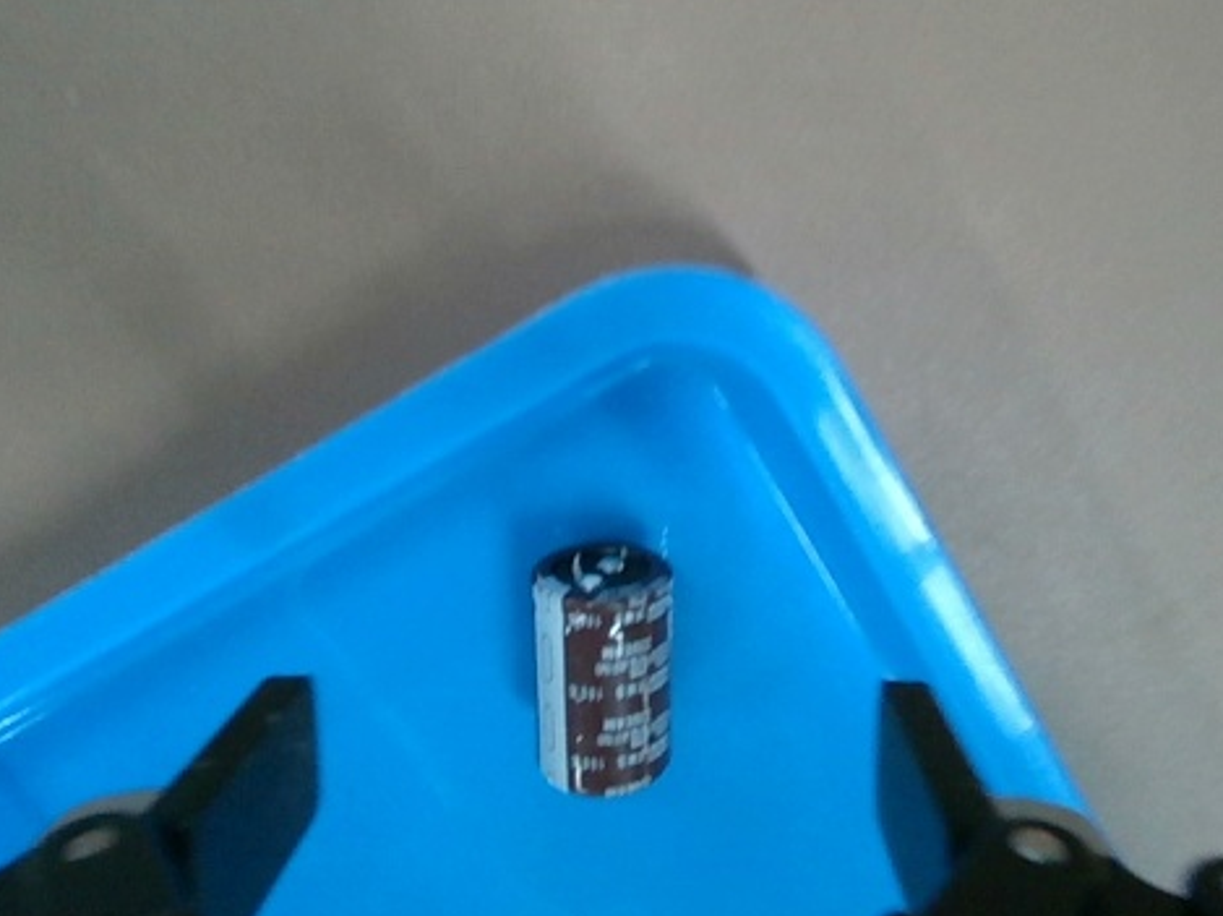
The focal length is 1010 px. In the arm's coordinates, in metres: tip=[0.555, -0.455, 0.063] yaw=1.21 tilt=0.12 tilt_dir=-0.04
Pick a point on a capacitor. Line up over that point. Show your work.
Capacitor: at (603, 593)
Where the gripper would land: (600, 633)
Offset right in the picture ~ 0.002 m
Offset up in the picture ~ 0.007 m
Picture right, in the arm's axes = (cos(yaw), sin(yaw)) = (cos(1.21), sin(1.21)) = (0.353, 0.936)
Picture up, in the arm's axes = (-sin(yaw), cos(yaw)) = (-0.936, 0.353)
Move = offset right * picture right + offset up * picture up = 0.002 * (0.353, 0.936) + 0.007 * (-0.936, 0.353) = (-0.006, 0.004) m
New position = tip + move = (0.555, -0.455) + (-0.006, 0.004) = (0.549, -0.451) m
Length of the move = sqrt((-0.006)**2 + 0.004**2) = 0.007 m
Lined up already (within 0.02 m)? 0.007 < 0.02, so yes
